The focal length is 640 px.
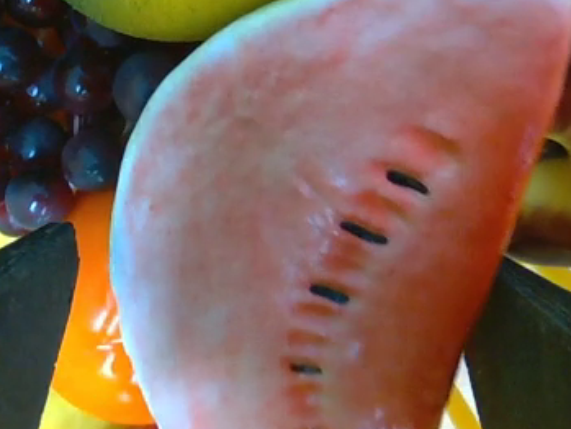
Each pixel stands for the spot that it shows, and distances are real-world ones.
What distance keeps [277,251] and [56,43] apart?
0.11 metres

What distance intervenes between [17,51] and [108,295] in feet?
0.24

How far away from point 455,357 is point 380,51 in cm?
5.7

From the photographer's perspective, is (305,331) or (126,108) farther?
(126,108)

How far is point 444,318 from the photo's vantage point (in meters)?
0.11

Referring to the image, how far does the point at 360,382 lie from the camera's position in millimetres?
121

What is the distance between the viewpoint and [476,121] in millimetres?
100

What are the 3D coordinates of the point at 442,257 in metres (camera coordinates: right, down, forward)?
(0.026, 0.007, 0.110)

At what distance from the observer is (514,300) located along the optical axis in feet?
0.37

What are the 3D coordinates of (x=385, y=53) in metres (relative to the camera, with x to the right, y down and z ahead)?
(0.015, -0.025, 0.098)

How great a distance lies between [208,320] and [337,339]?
0.081 ft

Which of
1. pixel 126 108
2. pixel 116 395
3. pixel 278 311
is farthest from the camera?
pixel 116 395

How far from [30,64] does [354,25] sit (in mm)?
111

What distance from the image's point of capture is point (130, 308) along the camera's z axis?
0.13 m

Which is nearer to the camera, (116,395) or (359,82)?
(359,82)

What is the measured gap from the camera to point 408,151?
0.10 m

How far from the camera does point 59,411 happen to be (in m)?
0.26

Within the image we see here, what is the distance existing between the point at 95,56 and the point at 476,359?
4.91 inches

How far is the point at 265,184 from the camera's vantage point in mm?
112

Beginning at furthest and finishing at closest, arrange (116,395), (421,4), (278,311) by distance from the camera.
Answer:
(116,395) → (278,311) → (421,4)

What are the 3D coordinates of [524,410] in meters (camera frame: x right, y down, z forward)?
(0.039, 0.032, 0.109)

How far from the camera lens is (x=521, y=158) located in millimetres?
101

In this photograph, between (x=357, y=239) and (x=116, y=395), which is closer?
(x=357, y=239)
